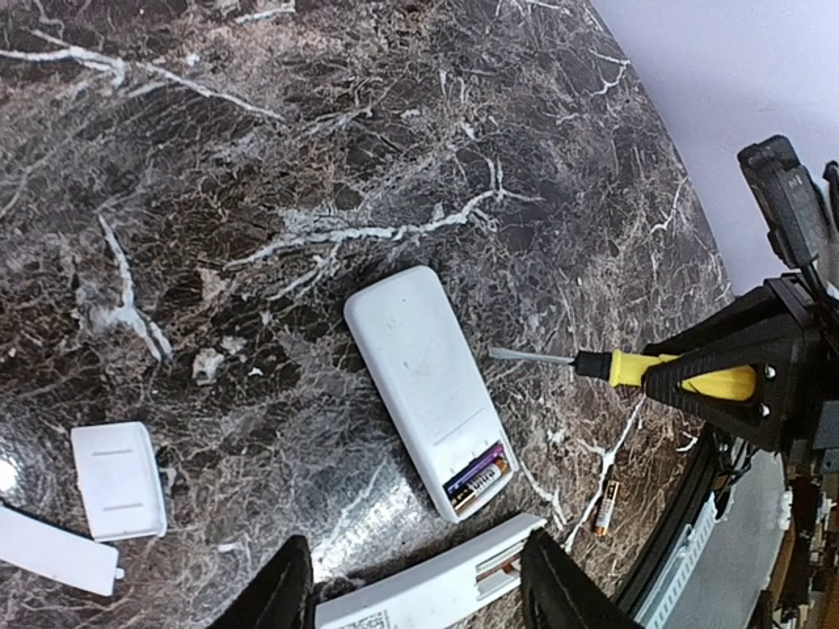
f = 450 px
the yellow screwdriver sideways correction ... Right 10.3 centimeters.
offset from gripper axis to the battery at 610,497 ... Right 15.0 centimeters, then down 16.1 centimeters.
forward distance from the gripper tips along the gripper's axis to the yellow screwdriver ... 11.8 centimeters.
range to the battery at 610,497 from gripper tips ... 27.0 centimeters.
